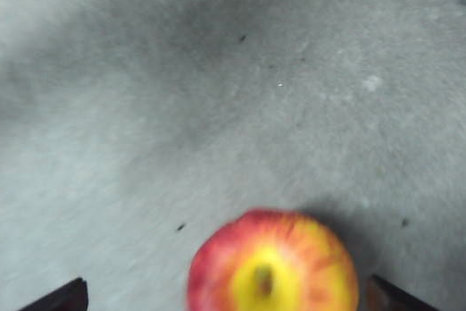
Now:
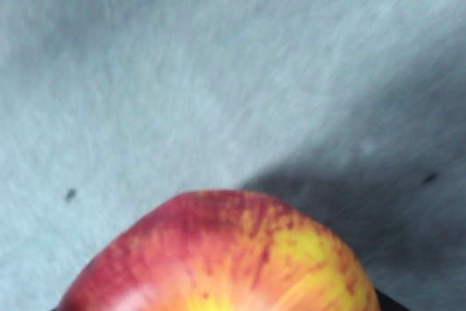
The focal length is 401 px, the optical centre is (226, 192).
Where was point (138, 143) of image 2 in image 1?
[225, 197]
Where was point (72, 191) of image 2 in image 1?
[182, 225]
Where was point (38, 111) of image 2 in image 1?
[167, 177]
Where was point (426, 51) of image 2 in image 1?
[397, 149]
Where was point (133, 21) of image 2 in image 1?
[227, 129]
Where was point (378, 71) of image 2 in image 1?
[370, 159]
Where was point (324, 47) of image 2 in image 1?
[337, 145]
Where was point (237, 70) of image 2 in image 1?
[286, 156]
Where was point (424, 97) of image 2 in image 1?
[398, 175]
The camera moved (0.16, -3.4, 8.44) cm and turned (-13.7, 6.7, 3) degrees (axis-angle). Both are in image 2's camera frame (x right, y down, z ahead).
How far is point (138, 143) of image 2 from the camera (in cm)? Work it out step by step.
Same point in image 1: (225, 197)
Lens distortion: small
Corrected for the turn = (225, 197) rotated by (13.7, -6.7, -3) degrees = (175, 100)
Disparity in y = 100 - 143 = -43 px
Pixels from centre = 100 - 192 = -92 px
Depth = (focal length · move down - pixels from centre · move ahead) / disparity = (401 · (-3.4) - (-92) · 8.44) / (-43) = (-1363.4 - (-776.48)) / (-43) = -586.92 / (-43) = 13.6 cm
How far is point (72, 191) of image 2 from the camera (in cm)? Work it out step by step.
Same point in image 1: (182, 225)
Lens distortion: small
Corrected for the turn = (182, 225) rotated by (13.7, -6.7, -3) degrees = (132, 132)
Disparity in x = 132 - 72 = 60 px
Pixels from centre = 132 - 226 = -94 px
Depth = (focal length · move right - pixels from centre · move ahead) / disparity = (401 · 0.16 - (-94) · 8.44) / 60 = (64.16 - (-793.36)) / 60 = 857.52 / 60 = 14.3 cm
